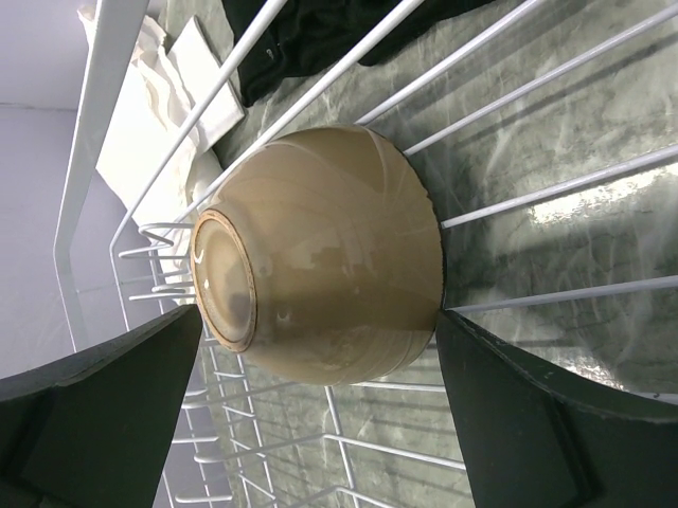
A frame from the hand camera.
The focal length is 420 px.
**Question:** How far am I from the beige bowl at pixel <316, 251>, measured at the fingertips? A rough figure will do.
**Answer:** About 3 cm.

